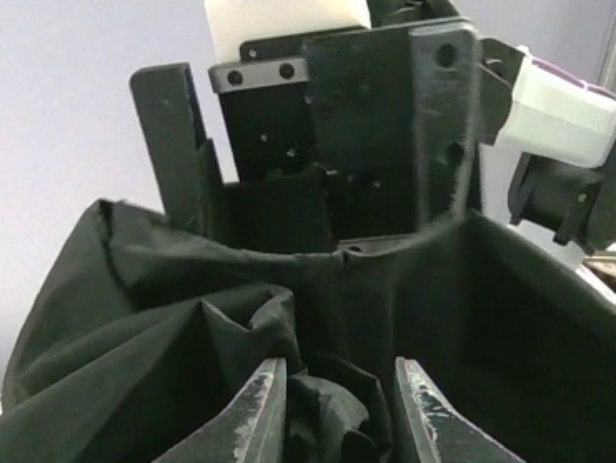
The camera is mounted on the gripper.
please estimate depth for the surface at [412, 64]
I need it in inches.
8.8
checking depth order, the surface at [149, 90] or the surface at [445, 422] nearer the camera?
surface at [445, 422]
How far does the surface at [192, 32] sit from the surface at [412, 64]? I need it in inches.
20.8
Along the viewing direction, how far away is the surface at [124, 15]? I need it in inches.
27.3
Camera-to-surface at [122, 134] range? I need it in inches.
28.9
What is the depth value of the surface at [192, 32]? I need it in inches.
27.8
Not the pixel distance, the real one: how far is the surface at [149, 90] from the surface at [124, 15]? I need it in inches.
19.8
